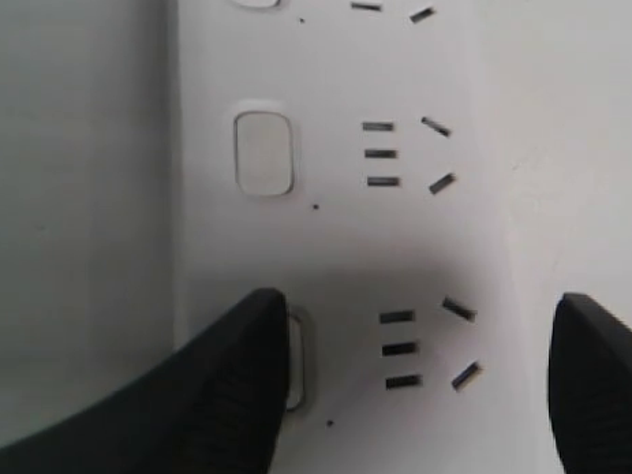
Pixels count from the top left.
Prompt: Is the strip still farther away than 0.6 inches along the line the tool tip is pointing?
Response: Yes.

